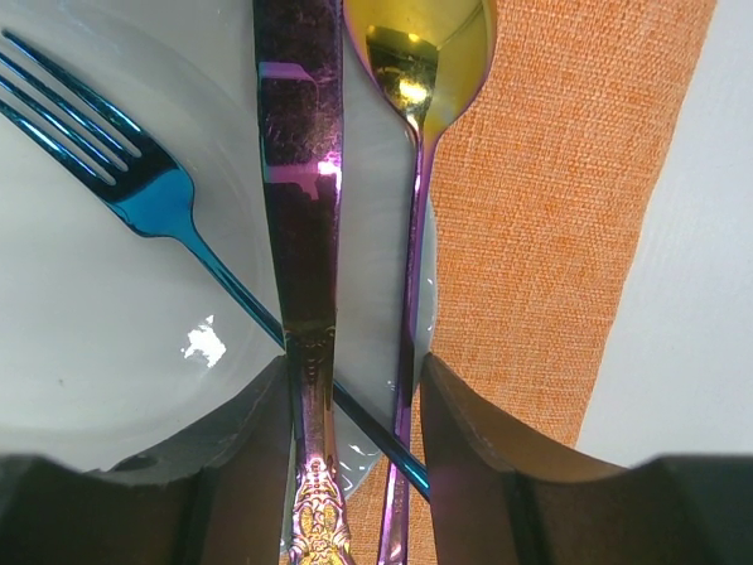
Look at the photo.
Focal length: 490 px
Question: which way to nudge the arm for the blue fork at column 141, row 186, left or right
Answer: left

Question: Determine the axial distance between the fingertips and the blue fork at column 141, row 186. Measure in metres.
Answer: roughly 0.032m

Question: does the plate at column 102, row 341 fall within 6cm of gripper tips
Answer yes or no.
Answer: no

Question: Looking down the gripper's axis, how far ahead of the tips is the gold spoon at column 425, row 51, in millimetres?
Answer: roughly 43mm

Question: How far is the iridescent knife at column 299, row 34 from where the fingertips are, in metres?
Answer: roughly 0.089m

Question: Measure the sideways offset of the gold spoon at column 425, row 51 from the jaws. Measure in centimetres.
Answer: right by 1.7cm

